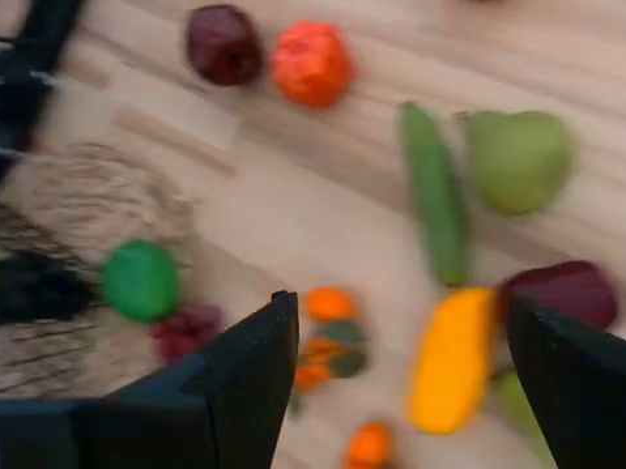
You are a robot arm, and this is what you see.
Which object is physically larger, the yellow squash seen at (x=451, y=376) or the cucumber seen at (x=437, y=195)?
the cucumber

